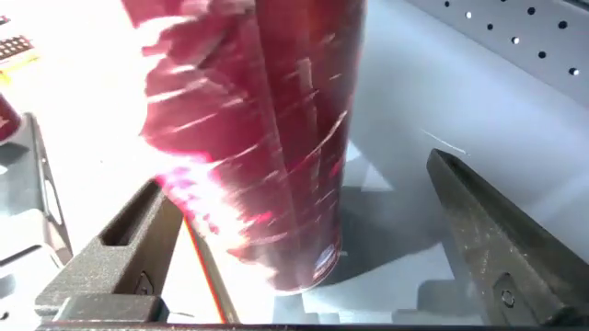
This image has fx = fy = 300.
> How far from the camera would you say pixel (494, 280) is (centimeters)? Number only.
8.2
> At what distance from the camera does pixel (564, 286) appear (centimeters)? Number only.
6.4
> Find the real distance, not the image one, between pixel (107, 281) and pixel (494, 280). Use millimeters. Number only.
98
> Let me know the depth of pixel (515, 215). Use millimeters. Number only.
82
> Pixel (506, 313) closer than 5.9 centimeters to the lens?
no
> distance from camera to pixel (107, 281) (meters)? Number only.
0.066
